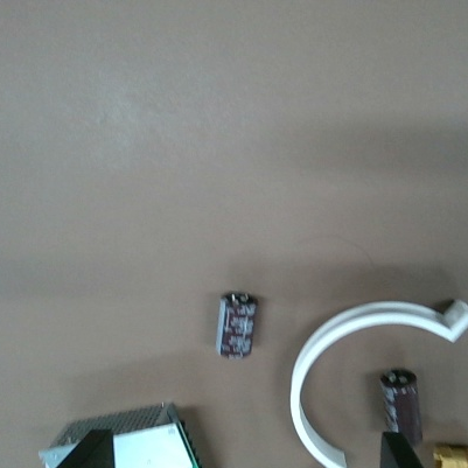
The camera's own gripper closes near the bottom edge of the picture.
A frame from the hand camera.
In which lateral direction, left or right, does the electrolytic capacitor at [397, 382] sit relative to the gripper?
Answer:
right
how much further forward from the gripper tips to the electrolytic capacitor at [397, 382]
(Unit: m)
Answer:
0.205
